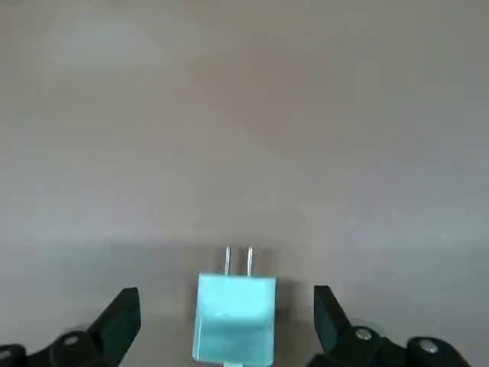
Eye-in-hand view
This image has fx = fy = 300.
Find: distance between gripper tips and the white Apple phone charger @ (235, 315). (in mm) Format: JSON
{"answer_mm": 14}

